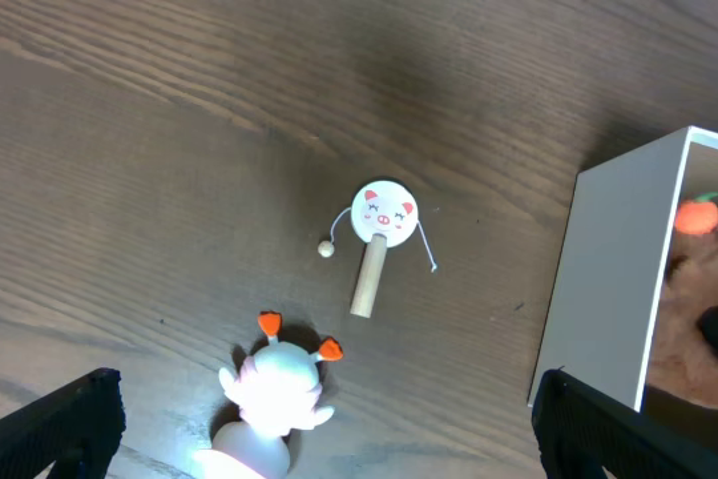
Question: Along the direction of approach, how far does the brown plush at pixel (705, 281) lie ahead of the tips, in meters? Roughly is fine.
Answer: Roughly 0.15 m

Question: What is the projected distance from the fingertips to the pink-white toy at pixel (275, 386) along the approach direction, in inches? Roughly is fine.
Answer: Roughly 5 in

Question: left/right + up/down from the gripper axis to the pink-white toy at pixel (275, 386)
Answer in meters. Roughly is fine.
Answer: Left by 0.03 m; down by 0.13 m

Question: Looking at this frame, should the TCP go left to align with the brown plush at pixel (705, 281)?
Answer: No

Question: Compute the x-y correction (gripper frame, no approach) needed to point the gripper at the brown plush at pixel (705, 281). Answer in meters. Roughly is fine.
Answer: Right by 0.23 m; down by 0.06 m

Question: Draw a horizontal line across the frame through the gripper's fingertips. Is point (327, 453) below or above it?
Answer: Below

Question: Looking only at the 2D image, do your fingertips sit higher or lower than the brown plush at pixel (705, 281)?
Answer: Lower

